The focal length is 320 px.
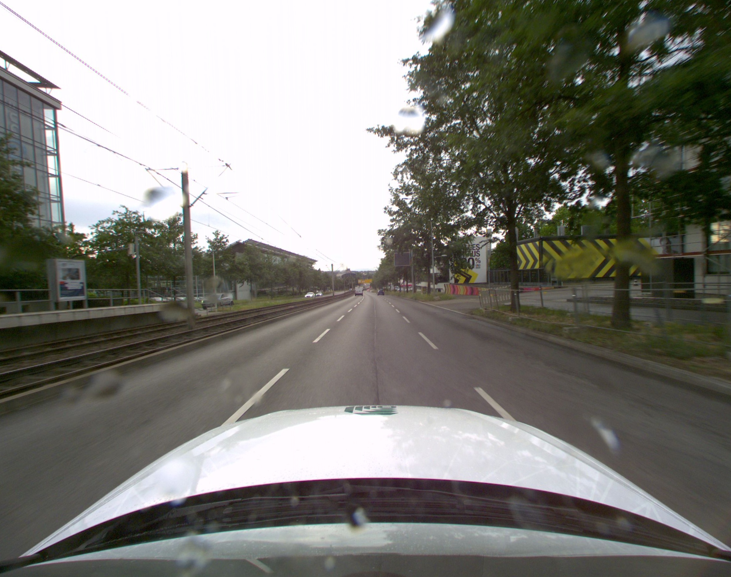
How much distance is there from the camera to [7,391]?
5.81 m

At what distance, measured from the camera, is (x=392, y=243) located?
122 feet

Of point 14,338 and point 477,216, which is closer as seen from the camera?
point 14,338

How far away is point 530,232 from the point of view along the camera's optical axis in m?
55.5

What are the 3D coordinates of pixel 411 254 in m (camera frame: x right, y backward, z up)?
(7.01, -47.92, 5.10)

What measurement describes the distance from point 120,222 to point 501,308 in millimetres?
36414

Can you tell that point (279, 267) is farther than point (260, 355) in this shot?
Yes

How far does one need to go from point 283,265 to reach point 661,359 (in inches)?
2972

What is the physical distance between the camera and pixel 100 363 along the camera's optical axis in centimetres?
779

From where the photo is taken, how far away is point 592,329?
335 inches

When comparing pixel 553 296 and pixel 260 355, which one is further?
pixel 553 296

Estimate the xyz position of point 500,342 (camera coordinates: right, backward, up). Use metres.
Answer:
(3.63, -8.53, -1.44)

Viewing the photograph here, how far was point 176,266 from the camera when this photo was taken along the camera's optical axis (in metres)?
34.8

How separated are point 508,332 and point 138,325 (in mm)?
17528

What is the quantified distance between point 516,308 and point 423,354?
9.57m

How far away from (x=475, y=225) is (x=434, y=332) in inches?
263

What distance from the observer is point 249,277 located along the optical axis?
6062 cm

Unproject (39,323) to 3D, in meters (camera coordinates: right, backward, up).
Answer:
(-11.22, -10.97, -1.19)

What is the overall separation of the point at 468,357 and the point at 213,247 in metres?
52.0

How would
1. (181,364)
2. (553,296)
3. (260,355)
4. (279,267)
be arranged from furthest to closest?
(279,267) > (553,296) > (260,355) > (181,364)

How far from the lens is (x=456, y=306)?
22.4 meters

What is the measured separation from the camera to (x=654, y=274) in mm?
15437

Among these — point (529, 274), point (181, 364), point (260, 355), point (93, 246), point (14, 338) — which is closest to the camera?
point (181, 364)
